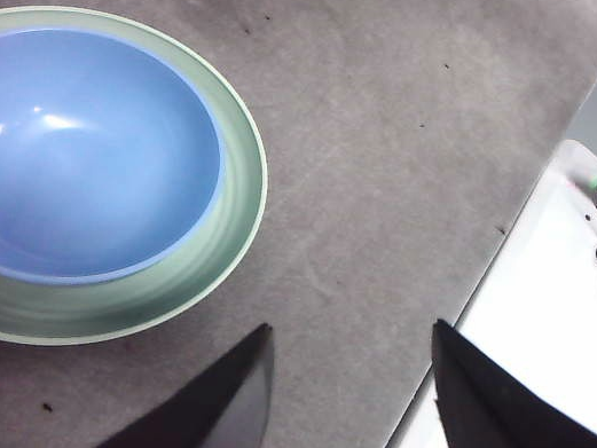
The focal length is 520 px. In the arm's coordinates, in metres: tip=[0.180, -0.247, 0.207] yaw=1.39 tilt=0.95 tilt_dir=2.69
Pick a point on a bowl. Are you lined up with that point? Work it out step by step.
Bowl: at (83, 155)
Going straight down, the gripper lands at: (231, 443)
Offset right in the image: about -0.105 m
Offset up in the image: about 0.145 m
Image right, in the arm's axes = (cos(yaw), sin(yaw)) = (cos(1.39), sin(1.39)) = (0.180, 0.984)
Image up, in the arm's axes = (-sin(yaw), cos(yaw)) = (-0.984, 0.180)
Move = offset right * image right + offset up * image up = -0.105 * (0.180, 0.984) + 0.145 * (-0.984, 0.180) = (-0.162, -0.077) m
New position = tip + move = (0.180, -0.247) + (-0.162, -0.077) = (0.018, -0.324) m
Length of the move = sqrt((-0.162)^2 + (-0.077)^2) = 0.179 m
Lined up (within 0.02 m)? 0.179 >= 0.02, so no
